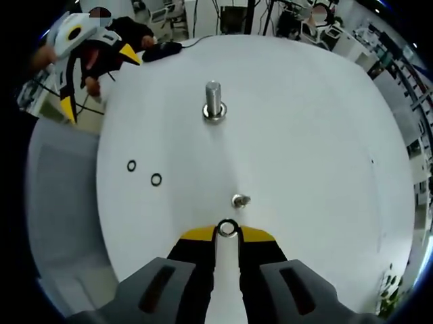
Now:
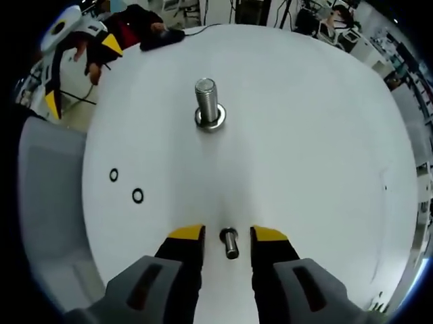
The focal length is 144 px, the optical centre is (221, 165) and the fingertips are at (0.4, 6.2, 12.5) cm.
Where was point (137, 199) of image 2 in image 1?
[155, 183]
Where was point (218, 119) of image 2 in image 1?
[221, 113]
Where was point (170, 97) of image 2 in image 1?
[177, 98]
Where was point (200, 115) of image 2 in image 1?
[206, 109]
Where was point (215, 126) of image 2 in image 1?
[219, 118]
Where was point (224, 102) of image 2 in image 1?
[223, 101]
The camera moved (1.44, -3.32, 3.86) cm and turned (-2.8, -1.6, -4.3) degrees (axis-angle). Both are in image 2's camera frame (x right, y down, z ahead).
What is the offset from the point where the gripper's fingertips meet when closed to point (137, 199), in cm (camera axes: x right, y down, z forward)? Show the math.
In image 1: (155, 183)
Lens distortion: too large to triangulate
Estimated depth ≈ 15.2 cm
Right of the camera ≈ -10.5 cm
Down from the camera ≈ 4.3 cm
From the fingertips = (right, down, depth) − fingertips = (-10.5, 4.3, 15.2) − (0.4, 6.2, 12.5) = (-10.9, -1.9, 2.7) cm
Is that point where the fingertips would close? no
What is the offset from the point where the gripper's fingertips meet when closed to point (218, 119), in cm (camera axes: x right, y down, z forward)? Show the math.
In image 1: (221, 113)
Lens distortion: too large to triangulate
Estimated depth ≈ 15.5 cm
Right of the camera ≈ -0.3 cm
Down from the camera ≈ -5.1 cm
From the fingertips = (right, down, depth) − fingertips = (-0.3, -5.1, 15.5) − (0.4, 6.2, 12.5) = (-0.7, -11.3, 3.0) cm
Is that point where the fingertips would close? no
